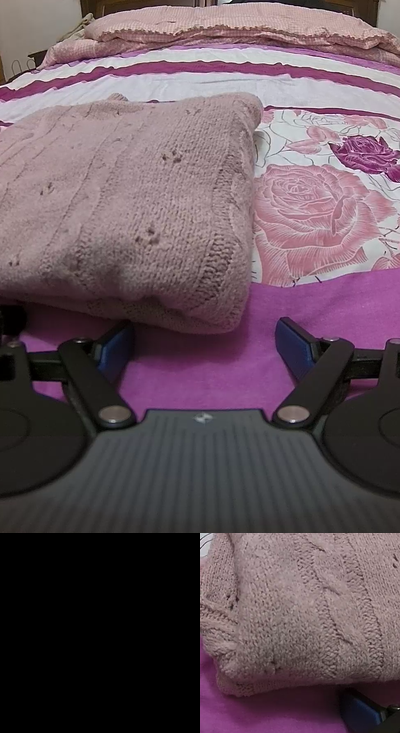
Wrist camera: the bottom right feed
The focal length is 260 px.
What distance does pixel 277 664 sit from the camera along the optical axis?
0.353 ft

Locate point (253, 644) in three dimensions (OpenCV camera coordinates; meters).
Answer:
(-0.019, 0.005, 0.104)

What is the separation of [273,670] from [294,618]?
24 mm

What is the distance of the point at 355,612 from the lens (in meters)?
0.119

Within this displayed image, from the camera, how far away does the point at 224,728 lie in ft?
0.389

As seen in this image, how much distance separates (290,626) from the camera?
0.348ft

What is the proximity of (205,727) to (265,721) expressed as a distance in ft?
0.098

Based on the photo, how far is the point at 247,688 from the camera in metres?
0.119

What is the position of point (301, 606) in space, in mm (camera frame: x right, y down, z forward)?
(1, -11, 110)

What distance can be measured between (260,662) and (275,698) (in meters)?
0.034

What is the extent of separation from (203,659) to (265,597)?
0.057 meters

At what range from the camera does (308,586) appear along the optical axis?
0.117 m

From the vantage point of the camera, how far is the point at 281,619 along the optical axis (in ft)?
0.346

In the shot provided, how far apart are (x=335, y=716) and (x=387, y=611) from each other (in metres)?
0.059

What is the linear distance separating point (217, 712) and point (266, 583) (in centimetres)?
6.8

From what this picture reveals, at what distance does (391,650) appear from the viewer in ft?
0.387

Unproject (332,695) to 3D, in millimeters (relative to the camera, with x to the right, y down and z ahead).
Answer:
(18, 33, 139)

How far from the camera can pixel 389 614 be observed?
122mm
